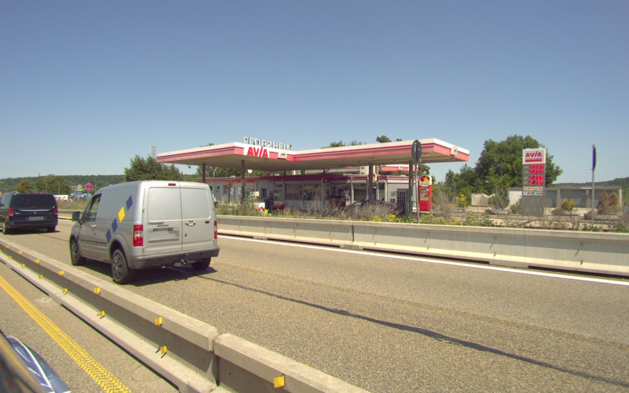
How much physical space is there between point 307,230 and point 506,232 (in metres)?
5.70

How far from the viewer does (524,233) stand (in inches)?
284

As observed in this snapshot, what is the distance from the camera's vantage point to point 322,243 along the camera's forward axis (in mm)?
10503

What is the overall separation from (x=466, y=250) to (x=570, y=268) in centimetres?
191

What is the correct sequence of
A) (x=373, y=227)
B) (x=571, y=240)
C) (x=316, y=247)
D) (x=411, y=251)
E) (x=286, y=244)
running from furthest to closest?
(x=286, y=244) → (x=316, y=247) → (x=373, y=227) → (x=411, y=251) → (x=571, y=240)

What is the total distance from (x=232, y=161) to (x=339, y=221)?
800 inches

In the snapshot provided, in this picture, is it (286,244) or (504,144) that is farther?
(504,144)

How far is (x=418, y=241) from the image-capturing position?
8.73 m

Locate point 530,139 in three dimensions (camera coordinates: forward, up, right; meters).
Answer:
(54.52, 8.72, 34.08)

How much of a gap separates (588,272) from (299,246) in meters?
6.92

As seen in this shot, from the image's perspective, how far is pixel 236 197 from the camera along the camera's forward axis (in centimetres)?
618

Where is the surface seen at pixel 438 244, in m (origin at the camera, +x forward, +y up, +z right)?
(8.40, -1.16, 3.03)

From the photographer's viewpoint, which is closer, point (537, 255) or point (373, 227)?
point (537, 255)

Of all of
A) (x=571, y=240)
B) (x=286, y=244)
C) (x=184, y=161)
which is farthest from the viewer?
(x=184, y=161)

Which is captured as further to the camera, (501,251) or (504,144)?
(504,144)

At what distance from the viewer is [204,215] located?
18.4ft

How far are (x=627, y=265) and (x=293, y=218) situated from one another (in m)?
9.17

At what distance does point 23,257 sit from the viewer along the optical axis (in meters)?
6.66

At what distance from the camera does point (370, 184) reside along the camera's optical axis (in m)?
34.7

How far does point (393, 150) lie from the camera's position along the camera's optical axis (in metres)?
23.0

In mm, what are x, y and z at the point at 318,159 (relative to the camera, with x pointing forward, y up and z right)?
(27149, 2879, 263)

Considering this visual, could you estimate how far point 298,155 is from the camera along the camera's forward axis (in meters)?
28.5

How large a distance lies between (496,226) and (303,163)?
23217mm
